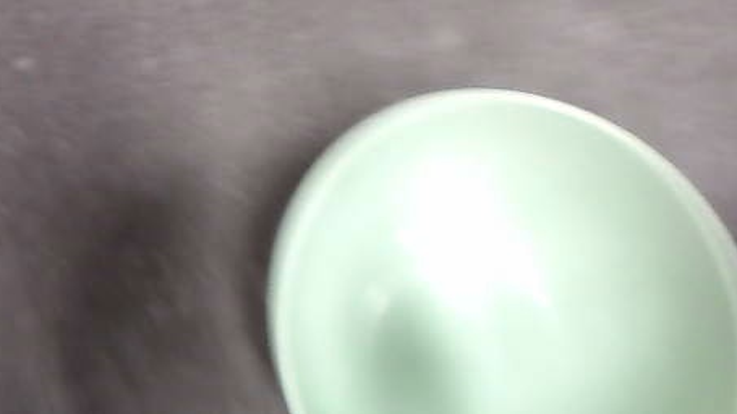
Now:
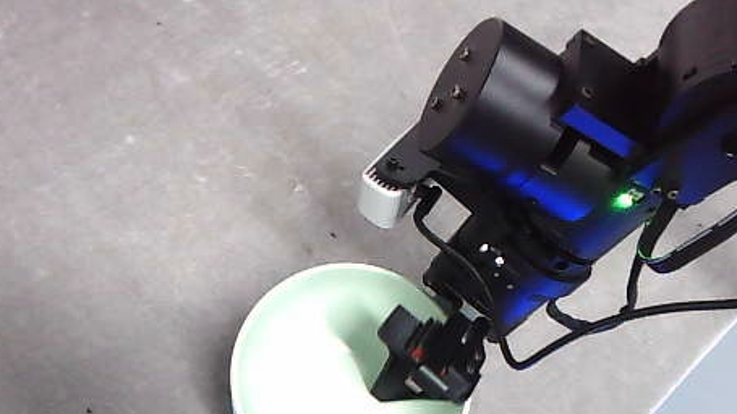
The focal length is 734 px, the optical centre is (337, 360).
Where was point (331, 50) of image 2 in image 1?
out of view
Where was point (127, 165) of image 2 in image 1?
out of view
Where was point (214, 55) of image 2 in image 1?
out of view
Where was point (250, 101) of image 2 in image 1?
out of view
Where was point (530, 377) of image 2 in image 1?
out of view
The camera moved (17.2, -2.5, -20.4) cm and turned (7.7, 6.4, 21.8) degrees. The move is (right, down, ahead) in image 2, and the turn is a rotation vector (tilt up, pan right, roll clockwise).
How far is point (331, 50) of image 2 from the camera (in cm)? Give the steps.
Match in image 1: out of view, so can't triangulate
Estimated depth ~ 63.9 cm
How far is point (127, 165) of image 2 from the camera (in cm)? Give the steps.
Match in image 1: out of view, so can't triangulate
Estimated depth ~ 55.3 cm
